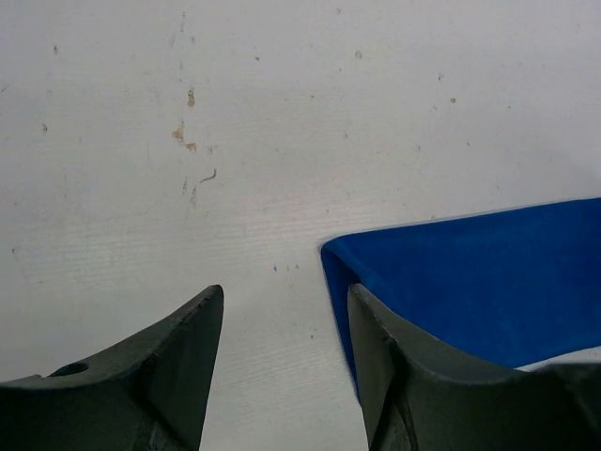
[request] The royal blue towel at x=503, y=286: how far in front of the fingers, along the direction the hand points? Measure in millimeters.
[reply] About 112mm
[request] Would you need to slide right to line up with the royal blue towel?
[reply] Yes
